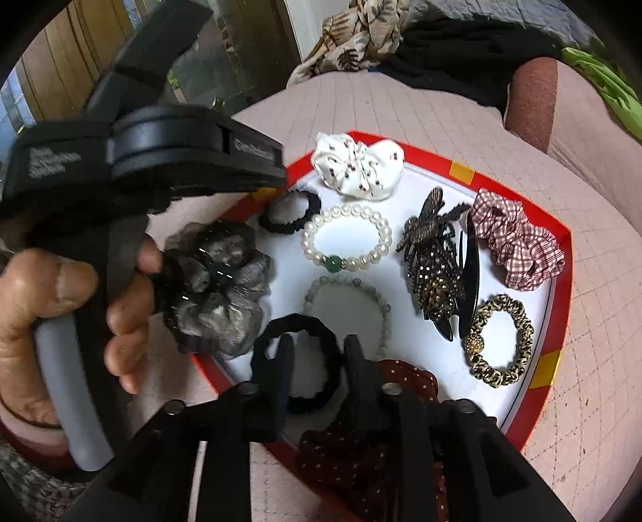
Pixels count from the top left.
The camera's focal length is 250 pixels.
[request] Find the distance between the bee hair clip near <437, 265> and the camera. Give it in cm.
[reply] 13 cm
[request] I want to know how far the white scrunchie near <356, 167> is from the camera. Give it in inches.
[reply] 7 in
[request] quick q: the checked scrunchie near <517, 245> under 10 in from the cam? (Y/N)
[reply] Y
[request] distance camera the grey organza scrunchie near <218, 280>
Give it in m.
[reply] 0.14 m
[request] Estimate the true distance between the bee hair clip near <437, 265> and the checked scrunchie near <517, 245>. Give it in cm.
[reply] 7 cm
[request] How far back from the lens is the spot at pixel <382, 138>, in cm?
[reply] 23 cm
